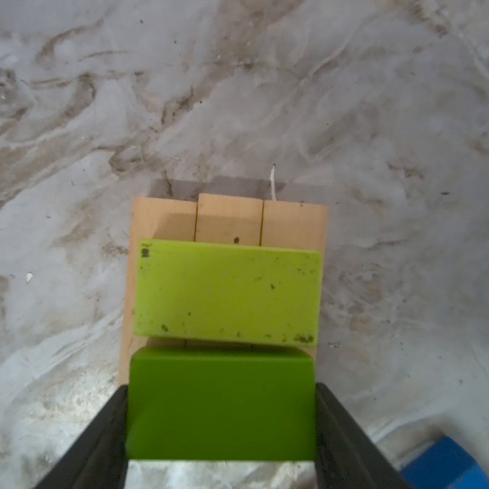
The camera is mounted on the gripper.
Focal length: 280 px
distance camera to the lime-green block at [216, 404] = 0.086 m
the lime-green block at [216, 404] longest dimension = 0.058 m
